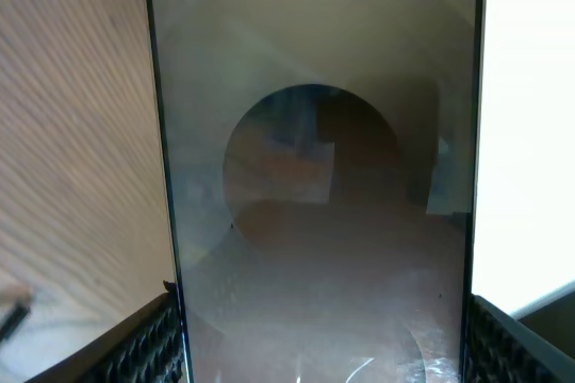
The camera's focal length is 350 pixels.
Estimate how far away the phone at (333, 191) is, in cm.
8.8
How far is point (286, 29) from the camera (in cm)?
7.8
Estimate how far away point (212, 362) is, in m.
0.10
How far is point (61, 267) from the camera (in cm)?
25.5
